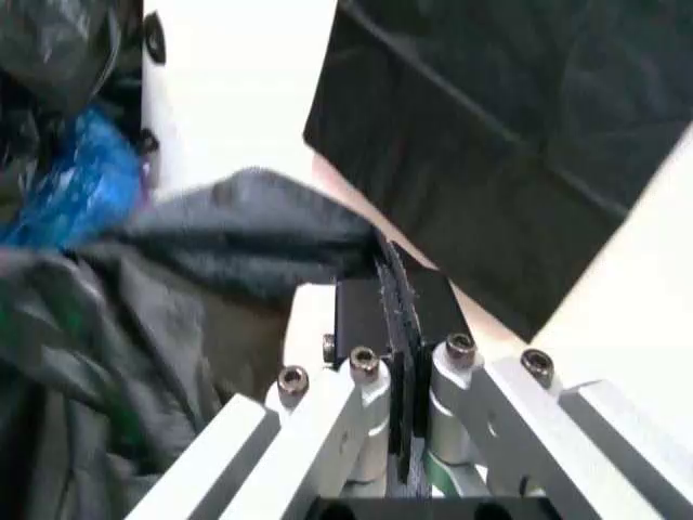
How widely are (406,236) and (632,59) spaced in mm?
212

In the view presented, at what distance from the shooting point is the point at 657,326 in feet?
0.936

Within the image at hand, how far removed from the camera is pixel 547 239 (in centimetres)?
30.4

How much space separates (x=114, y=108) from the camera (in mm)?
661

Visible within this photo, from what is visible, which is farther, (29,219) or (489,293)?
(29,219)

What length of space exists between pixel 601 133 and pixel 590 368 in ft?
0.530

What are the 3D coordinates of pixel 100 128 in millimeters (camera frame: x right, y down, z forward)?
(-415, -173, 602)

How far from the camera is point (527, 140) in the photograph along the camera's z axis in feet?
0.964

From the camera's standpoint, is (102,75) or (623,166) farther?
(102,75)

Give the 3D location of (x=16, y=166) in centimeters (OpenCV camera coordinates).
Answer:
(-44.5, -9.9, 48.0)

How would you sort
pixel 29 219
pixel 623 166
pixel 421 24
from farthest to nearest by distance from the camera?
pixel 29 219 > pixel 421 24 > pixel 623 166

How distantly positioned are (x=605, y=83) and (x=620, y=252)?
106 mm

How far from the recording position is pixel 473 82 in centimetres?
30.9

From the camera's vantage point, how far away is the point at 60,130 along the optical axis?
1.789 feet

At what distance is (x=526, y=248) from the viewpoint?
1.031 ft

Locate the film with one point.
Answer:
(395, 314)

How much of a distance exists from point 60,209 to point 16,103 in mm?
119

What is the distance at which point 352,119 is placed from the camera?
1.286ft
